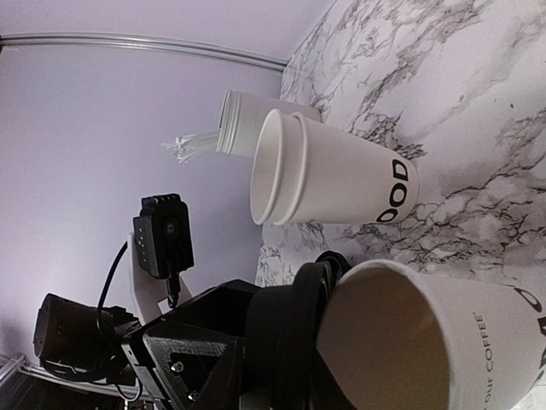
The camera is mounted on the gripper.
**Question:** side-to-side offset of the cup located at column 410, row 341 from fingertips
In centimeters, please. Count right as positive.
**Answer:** +7

